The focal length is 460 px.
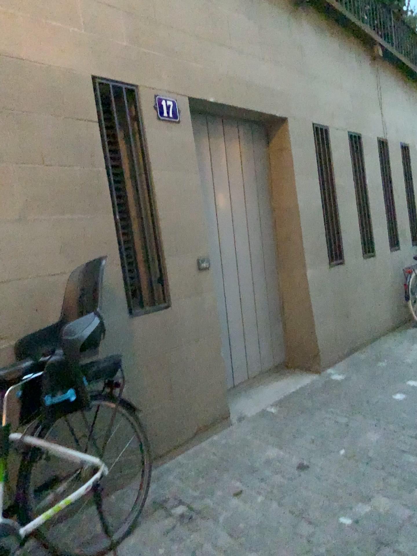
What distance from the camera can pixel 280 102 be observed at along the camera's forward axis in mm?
4176

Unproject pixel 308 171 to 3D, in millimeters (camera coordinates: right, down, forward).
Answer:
(975, -969, 4457)

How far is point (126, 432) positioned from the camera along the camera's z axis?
230 centimetres

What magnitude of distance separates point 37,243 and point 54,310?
0.35m

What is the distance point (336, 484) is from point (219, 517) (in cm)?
67

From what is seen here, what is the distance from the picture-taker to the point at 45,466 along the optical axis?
1.97 m

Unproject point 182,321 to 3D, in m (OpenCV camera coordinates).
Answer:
(-0.17, 0.33, 3.08)

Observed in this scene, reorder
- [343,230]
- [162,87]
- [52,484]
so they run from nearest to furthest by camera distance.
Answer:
[52,484] → [162,87] → [343,230]

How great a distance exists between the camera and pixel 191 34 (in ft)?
11.0

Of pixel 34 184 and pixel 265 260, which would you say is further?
pixel 265 260

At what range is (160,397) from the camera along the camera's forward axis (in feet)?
9.46

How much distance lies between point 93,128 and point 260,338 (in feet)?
8.06

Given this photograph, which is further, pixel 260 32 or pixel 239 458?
pixel 260 32

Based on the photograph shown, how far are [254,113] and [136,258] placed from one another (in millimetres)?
1820

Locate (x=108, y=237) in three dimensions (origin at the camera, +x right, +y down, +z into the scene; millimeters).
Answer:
(-575, -204, 2680)

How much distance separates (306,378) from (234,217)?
1613 millimetres

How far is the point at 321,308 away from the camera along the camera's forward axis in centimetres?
445

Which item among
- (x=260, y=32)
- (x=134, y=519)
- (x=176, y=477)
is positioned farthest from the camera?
(x=260, y=32)

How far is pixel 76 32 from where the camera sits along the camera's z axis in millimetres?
2598

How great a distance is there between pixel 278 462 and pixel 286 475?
0.16 m

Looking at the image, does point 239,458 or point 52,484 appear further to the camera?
point 239,458

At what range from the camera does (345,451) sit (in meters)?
2.80

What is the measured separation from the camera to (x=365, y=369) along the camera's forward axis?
4320 millimetres
